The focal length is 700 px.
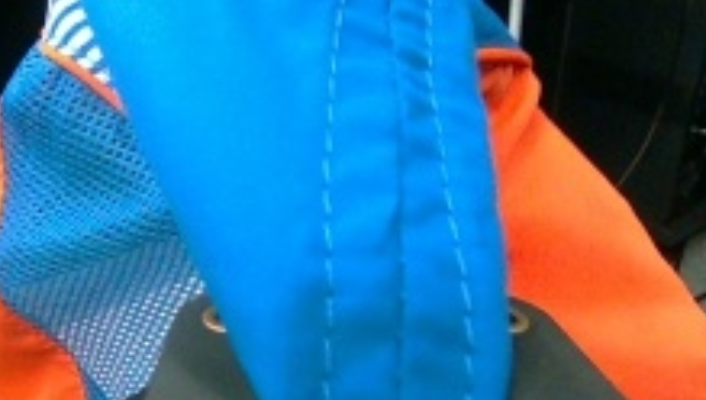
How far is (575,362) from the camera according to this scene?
0.256 feet

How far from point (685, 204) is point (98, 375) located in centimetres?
200.9

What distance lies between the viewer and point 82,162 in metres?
0.12

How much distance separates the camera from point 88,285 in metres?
0.13

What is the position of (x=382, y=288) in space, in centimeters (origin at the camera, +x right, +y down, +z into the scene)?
(0.2, 0.8, 6.7)

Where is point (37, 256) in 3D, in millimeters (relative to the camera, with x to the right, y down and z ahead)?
(-60, 11, 126)

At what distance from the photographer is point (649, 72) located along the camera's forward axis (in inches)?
65.68

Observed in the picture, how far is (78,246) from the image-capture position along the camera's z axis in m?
0.12

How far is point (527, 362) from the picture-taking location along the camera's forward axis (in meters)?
0.08

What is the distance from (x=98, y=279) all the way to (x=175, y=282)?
0.052 ft

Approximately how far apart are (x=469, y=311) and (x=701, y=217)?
206.1 cm

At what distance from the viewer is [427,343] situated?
6.7 cm

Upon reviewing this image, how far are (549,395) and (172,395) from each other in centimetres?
3.7

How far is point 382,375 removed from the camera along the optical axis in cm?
6.6

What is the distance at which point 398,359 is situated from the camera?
67 millimetres

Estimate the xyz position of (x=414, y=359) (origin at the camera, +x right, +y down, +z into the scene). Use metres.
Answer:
(0.005, 0.015, 0.067)
